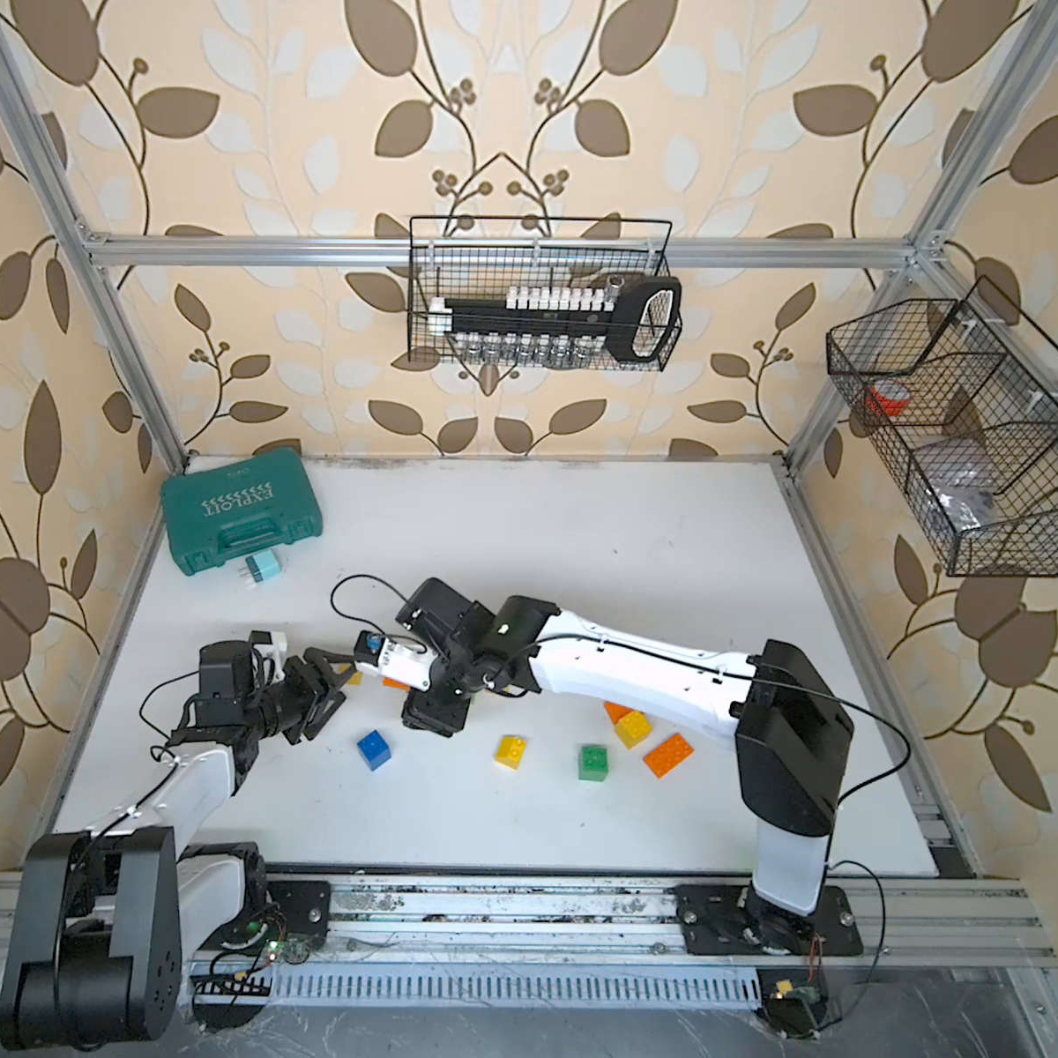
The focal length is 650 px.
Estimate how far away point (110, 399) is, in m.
1.049
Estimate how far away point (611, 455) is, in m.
1.250
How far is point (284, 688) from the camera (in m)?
0.787
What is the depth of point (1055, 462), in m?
0.699
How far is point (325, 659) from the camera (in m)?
0.813
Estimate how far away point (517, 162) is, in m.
0.858
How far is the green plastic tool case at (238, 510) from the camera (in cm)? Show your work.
Actual size: about 24.9 cm
Edges: (165, 531), (311, 488)
Size in the image = sqrt((311 - 165)^2 + (531 - 488)^2) = 152 px
Depth = focal length * actual size / size in the image = 650 * 24.9 / 152 = 106.5 cm
